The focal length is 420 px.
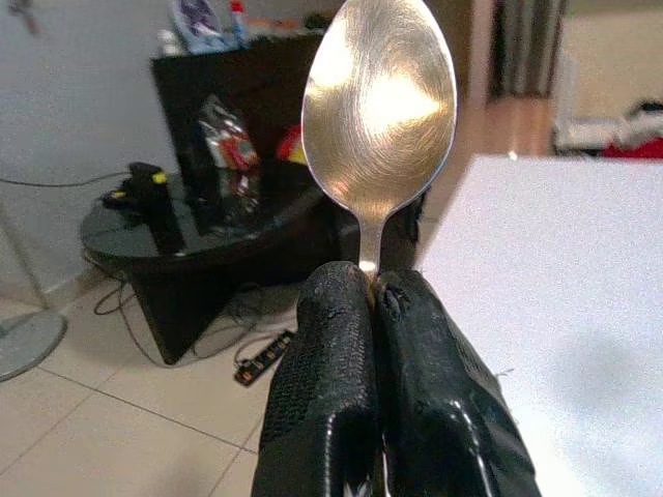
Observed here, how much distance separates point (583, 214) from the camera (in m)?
0.46

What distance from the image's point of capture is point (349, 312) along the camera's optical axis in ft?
0.24

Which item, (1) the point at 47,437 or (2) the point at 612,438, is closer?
(2) the point at 612,438

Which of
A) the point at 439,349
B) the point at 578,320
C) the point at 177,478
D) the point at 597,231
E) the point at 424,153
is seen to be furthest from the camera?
the point at 177,478

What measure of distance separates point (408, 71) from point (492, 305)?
26.9 centimetres

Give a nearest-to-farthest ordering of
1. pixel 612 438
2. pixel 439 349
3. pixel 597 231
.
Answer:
pixel 439 349, pixel 612 438, pixel 597 231

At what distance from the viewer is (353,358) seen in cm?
6.4

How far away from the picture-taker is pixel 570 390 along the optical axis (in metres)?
0.27

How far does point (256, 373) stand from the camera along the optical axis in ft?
3.79

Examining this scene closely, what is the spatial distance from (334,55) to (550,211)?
42.7cm

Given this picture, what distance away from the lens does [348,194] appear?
4.78 inches

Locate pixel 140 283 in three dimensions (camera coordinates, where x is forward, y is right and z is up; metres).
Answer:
(1.095, -0.513, -0.089)

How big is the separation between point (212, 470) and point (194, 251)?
0.50m

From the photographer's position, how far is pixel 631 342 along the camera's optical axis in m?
0.30

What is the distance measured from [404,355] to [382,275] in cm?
2.8

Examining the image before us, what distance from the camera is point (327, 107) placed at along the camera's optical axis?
121 millimetres

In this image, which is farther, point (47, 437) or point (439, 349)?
point (47, 437)

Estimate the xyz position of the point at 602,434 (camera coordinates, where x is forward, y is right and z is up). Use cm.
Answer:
(23.8, 15.0, -10.5)

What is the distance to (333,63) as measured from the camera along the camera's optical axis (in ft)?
0.40

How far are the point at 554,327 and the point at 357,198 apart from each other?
261 mm

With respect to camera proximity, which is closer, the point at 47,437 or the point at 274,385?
the point at 274,385

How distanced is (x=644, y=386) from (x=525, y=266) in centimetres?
14.5

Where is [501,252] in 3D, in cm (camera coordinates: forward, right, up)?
(41.2, 16.1, -0.3)
